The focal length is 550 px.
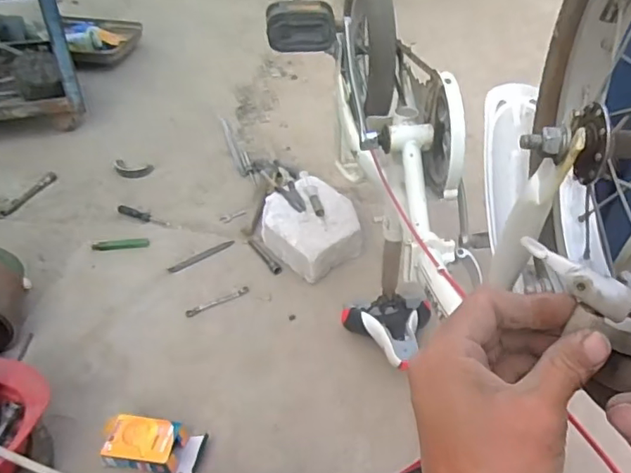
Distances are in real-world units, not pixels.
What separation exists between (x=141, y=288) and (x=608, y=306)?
106.5cm

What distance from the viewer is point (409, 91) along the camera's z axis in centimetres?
106.3

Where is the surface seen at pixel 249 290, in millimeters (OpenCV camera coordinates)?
(-142, 121, 1215)

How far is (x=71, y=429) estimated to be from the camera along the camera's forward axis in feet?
3.179

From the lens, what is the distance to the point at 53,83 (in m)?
1.590

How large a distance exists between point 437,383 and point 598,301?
91mm

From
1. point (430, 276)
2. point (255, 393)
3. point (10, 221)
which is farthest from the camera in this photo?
point (10, 221)

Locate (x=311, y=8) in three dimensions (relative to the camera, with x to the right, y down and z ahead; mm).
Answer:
(-2, -319, 795)

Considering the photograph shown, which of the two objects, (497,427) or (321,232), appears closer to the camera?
(497,427)

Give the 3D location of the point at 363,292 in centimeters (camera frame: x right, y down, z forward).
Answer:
(10.6, 12.3, 117.5)

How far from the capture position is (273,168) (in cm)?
144.7

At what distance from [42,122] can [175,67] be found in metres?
0.548

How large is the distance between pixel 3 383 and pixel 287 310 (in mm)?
513

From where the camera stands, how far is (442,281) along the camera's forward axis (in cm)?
67.6

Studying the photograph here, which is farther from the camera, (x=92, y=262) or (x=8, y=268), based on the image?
(x=92, y=262)

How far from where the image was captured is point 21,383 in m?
0.924

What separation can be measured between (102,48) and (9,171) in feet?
2.325

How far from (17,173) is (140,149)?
0.307m

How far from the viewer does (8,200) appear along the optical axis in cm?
144.1

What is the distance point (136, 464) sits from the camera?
0.901 metres

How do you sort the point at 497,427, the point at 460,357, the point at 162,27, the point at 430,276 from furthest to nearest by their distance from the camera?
the point at 162,27 > the point at 430,276 > the point at 460,357 > the point at 497,427

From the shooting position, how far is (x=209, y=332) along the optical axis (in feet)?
3.726
